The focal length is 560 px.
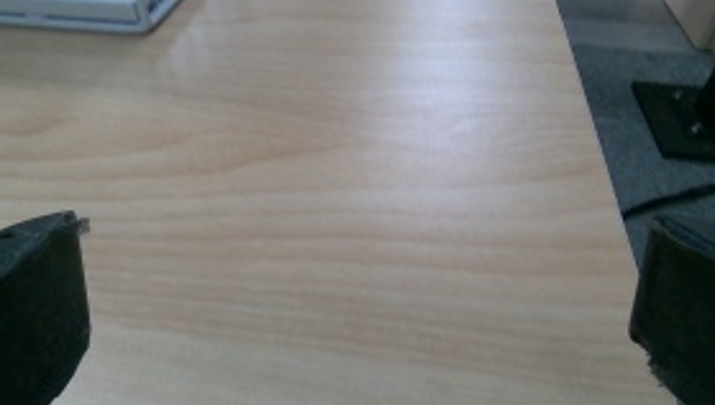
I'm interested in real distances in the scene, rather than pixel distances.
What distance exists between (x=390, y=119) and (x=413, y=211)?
0.164 ft

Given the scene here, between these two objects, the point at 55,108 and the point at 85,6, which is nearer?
the point at 55,108

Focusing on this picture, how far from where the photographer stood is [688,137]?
4.275 ft

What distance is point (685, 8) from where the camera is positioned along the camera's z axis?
5.787 ft

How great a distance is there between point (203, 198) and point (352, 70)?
9.5 centimetres

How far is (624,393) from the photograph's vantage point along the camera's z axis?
0.137 meters

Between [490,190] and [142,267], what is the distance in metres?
0.112

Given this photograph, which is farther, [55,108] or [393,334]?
[55,108]

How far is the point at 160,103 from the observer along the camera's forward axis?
21.9 cm

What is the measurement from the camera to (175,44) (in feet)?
0.833

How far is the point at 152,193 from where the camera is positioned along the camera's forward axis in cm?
18.1

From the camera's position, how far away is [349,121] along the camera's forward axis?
21.3cm

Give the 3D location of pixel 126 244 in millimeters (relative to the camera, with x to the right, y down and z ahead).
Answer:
(-71, 13, 165)

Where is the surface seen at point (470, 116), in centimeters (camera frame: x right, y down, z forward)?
(4.2, -3.3, 21.7)

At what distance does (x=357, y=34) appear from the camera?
26.3 cm

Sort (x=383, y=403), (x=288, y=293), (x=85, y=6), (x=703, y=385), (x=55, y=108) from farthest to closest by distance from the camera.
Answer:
(x=85, y=6) → (x=55, y=108) → (x=288, y=293) → (x=383, y=403) → (x=703, y=385)

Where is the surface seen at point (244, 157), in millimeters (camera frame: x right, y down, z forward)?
(-40, -16, 196)

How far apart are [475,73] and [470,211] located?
0.085 meters

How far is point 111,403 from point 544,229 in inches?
5.13

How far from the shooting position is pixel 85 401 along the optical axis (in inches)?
5.09

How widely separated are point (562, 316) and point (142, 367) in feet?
0.360

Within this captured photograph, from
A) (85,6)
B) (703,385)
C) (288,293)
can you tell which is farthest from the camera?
(85,6)
